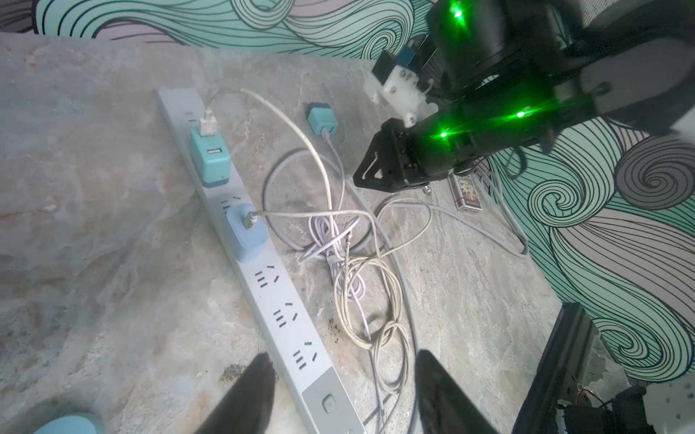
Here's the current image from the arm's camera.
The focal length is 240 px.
From the camera's view, which side of the gripper is the teal charger located at (210, 157) on, left or right?
[A] right
[B] left
[B]
If you cropped rows off the bottom of the photo one at a time, which of the blue charger located at (245, 232) or the grey power strip would disappear first?
[A] the grey power strip
[B] the blue charger
[A]
If you covered the half of the photo that does show the teal charger located at (210, 157), which half would stay visible, right or left?
[A] right
[B] left
[A]
